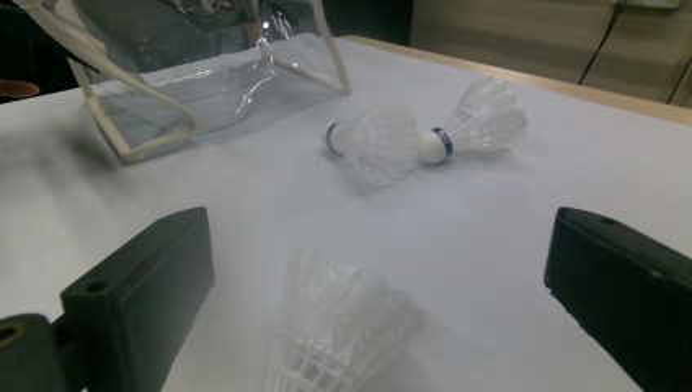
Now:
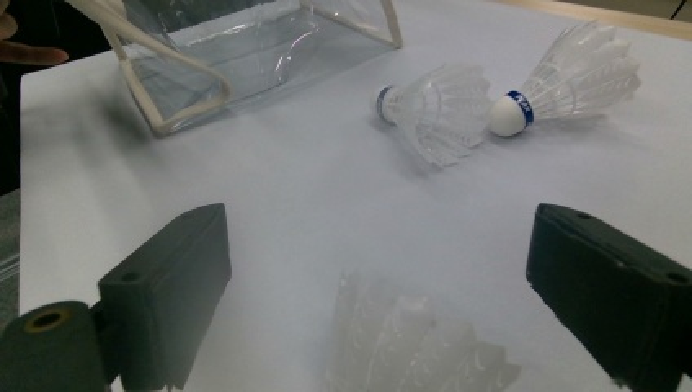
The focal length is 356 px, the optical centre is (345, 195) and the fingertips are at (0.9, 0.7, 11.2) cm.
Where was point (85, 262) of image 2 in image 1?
[52, 272]
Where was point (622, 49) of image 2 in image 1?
[512, 97]
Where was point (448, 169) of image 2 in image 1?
[385, 189]
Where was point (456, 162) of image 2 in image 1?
[392, 184]
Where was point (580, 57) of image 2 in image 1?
[483, 103]
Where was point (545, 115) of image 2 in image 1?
[462, 147]
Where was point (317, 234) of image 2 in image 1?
[274, 241]
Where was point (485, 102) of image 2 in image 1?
[414, 135]
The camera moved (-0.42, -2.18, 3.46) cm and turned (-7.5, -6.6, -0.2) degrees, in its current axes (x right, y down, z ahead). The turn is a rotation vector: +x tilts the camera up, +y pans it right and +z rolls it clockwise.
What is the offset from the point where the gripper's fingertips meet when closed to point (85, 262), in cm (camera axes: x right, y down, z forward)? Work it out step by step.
In image 1: (52, 272)
Lens distortion: small
Without the rotation = (52, 272) rotated by (7.5, 6.6, 0.2) degrees = (119, 219)
Disparity in y = 219 - 262 = -43 px
Pixels from centre = 219 - 195 = 24 px
Depth = (focal length × move down - pixels from centre × move ahead) / disparity = (356 × (-2.18) - 24 × 3.46) / (-43) = (-776.08 - 83.04) / (-43) = -859.12 / (-43) = 20.0 cm
Right of the camera ≈ -14.8 cm
Down from the camera ≈ 3.8 cm
Offset = (right, down, depth) - fingertips = (-14.8, 3.8, 20.0) - (0.9, 0.7, 11.2) = (-15.7, 3.1, 8.8) cm
Between the fingers? no
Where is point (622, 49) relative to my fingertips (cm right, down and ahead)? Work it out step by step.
In image 1: (512, 97)
Lens distortion: small
Without the rotation = (512, 97) rotated by (7.5, 6.6, 0.2) degrees = (576, 37)
Disparity in x = 576 - 622 = -46 px
Pixels from centre = 576 - 345 = 231 px
Depth = (focal length × move right - pixels from centre × move ahead) / disparity = (356 × (-0.42) - 231 × 3.46) / (-46) = (-149.52 - 799.26) / (-46) = -948.78 / (-46) = 20.6 cm
Right of the camera ≈ 16.2 cm
Down from the camera ≈ -8.5 cm
Offset = (right, down, depth) - fingertips = (16.2, -8.5, 20.6) - (0.9, 0.7, 11.2) = (15.3, -9.2, 9.4) cm
Between the fingers? no
